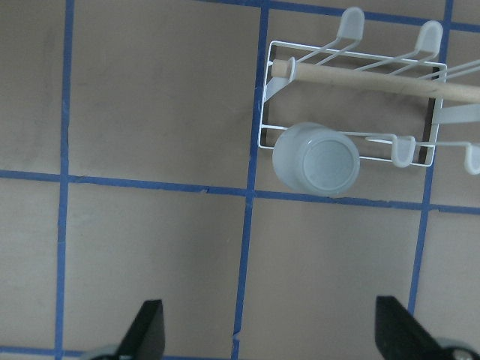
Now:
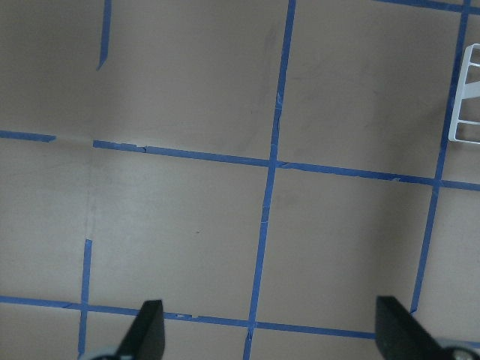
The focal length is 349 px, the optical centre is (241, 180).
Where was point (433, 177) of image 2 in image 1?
[245, 187]
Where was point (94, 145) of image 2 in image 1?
out of view
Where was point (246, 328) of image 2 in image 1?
[53, 357]
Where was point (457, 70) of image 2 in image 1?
[262, 71]
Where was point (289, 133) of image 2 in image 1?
[80, 144]
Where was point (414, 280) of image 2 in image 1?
[234, 300]
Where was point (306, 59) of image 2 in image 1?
[91, 63]
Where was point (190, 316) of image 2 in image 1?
out of view
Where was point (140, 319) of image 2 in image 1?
on the gripper
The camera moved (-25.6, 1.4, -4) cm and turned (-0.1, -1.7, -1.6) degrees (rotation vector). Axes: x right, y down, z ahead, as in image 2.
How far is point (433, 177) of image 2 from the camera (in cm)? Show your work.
In image 1: (245, 187)
Lens distortion: small
Without the rotation = (245, 187) rotated by (0.1, 1.7, 1.6) degrees = (255, 187)
Shift in x = 255 - 433 = -178 px
Pixels from centre = 255 - 241 = 14 px
Depth = (focal length × move right - pixels from centre × move ahead) / shift = (349 × (-25.6) - 14 × (-4)) / (-178) = (-8934.4 - (-56)) / (-178) = -8878.4 / (-178) = 49.9 cm
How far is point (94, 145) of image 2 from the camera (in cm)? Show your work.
In image 1: out of view, so can't triangulate
Estimated depth ≈ 48.5 cm
